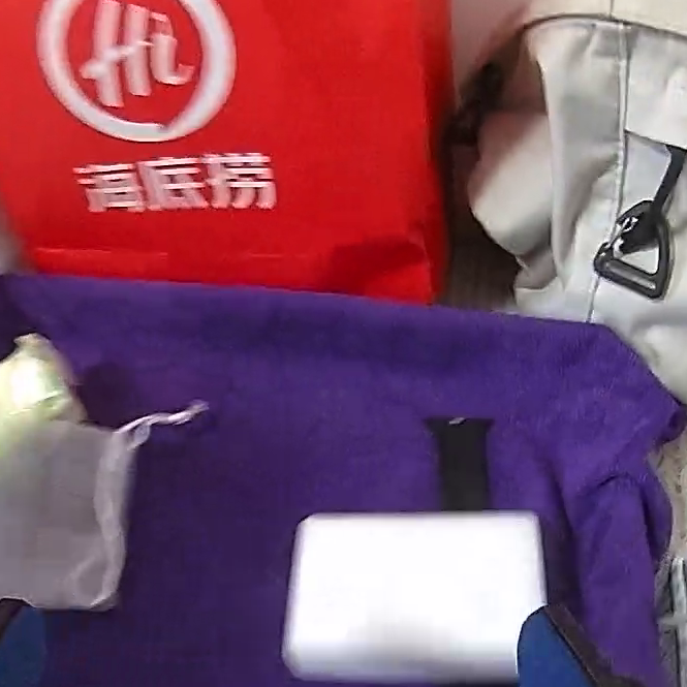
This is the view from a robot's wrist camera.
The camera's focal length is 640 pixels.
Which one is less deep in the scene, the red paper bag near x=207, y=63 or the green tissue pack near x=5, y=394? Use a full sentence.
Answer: In the depth comparison of the red paper bag near x=207, y=63 and the green tissue pack near x=5, y=394, the closer one is the red paper bag.
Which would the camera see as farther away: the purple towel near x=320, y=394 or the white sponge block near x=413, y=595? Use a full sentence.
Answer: Of the purple towel near x=320, y=394 and the white sponge block near x=413, y=595, the more remote from the camera is the purple towel.
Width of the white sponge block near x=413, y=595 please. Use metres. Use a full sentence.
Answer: The span of the white sponge block near x=413, y=595 from edge to edge is 0.056 metres.
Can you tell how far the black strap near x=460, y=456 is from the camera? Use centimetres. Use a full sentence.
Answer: The z-distance from the camera to the black strap near x=460, y=456 is 25.8 centimetres.
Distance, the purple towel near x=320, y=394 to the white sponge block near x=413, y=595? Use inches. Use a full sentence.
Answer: distance from the purple towel near x=320, y=394 to the white sponge block near x=413, y=595 is roughly 4.8 inches
